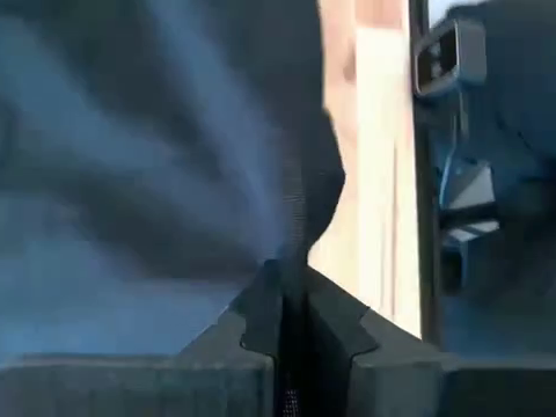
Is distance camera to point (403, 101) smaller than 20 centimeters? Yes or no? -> No
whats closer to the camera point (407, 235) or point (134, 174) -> Point (134, 174)
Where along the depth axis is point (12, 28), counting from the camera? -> 24.1 centimeters
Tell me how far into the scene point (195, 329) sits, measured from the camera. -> 23.9 centimeters
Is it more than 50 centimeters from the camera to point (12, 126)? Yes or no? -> No
